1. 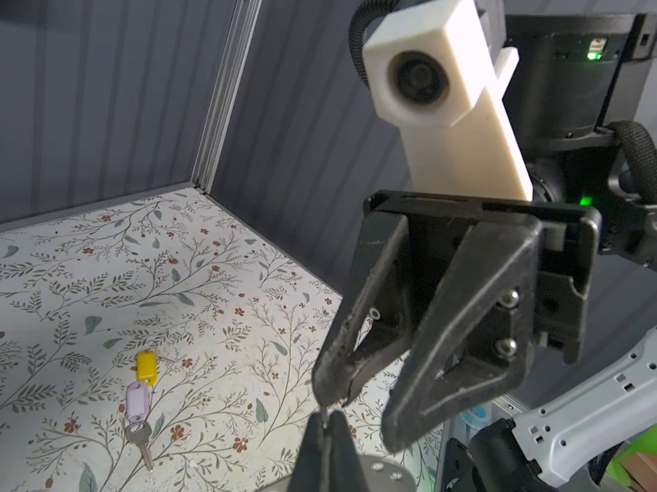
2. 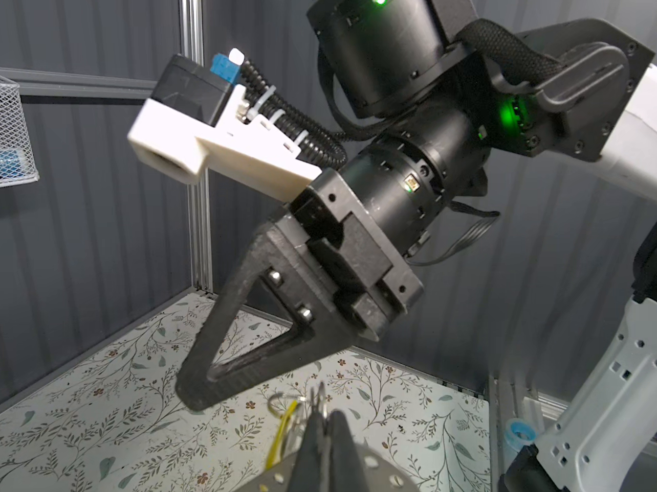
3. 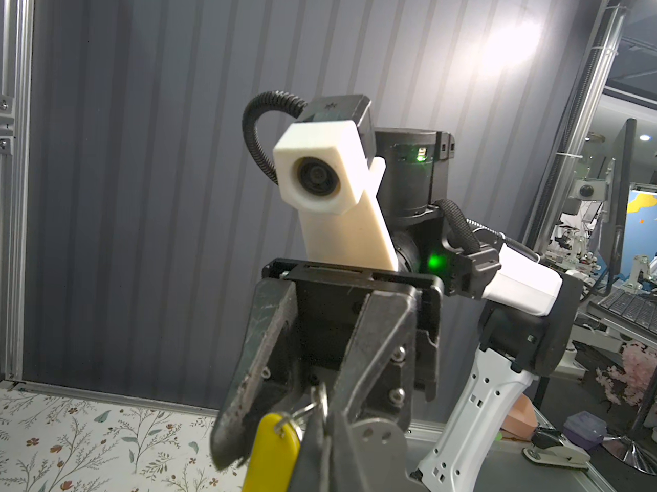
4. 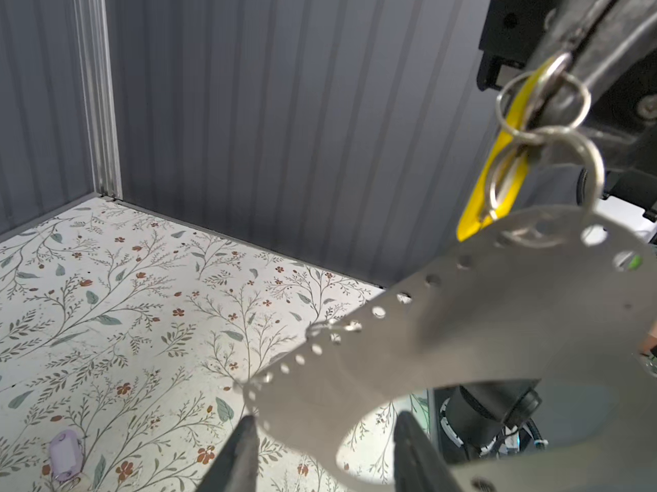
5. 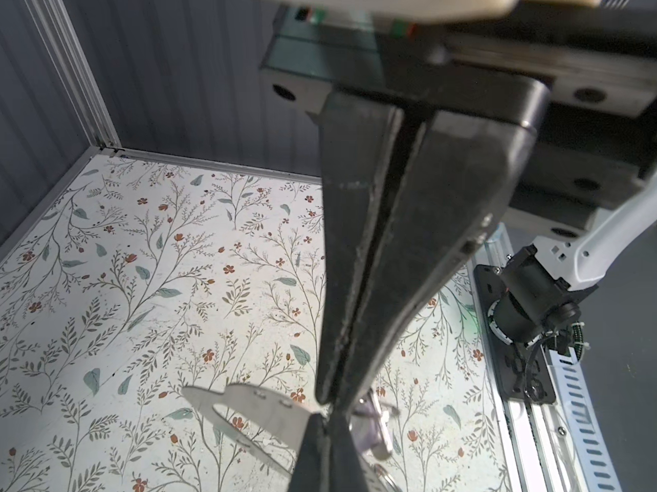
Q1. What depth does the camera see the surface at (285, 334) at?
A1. 47.7 centimeters

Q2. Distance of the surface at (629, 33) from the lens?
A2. 6.3 centimeters

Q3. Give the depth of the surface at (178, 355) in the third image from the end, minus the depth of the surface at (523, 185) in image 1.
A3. 59.7 centimeters

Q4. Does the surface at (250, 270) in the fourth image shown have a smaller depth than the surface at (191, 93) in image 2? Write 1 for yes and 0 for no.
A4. 0

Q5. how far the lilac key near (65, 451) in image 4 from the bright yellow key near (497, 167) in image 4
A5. 44.4 centimeters

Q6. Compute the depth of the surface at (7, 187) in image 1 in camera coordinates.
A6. 51.7 centimeters

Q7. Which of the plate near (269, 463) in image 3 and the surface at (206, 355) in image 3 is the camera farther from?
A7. the surface at (206, 355) in image 3

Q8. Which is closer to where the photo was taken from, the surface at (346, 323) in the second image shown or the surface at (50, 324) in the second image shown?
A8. the surface at (346, 323) in the second image shown

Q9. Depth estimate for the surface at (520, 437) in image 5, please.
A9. 42.7 centimeters

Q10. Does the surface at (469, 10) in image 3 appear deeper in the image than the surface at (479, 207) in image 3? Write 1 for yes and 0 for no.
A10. 0

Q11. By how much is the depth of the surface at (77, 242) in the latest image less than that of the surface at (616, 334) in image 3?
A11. 22.6 centimeters

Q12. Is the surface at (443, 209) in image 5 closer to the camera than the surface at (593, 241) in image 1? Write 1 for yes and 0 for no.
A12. 1

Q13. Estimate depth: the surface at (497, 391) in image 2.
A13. 68.8 centimeters

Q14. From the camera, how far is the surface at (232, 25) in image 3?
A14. 59.0 centimeters

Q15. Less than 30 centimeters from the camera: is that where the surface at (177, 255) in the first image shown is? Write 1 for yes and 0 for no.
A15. 0

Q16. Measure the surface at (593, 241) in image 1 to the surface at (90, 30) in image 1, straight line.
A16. 65.5 centimeters

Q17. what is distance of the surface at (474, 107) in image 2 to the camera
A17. 19.6 centimeters

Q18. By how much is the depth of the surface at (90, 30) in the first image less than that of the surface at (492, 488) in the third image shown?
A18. 20.8 centimeters

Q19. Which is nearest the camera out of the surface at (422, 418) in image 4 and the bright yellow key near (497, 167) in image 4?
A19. the bright yellow key near (497, 167) in image 4

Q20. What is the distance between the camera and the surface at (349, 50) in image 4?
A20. 56.5 centimeters

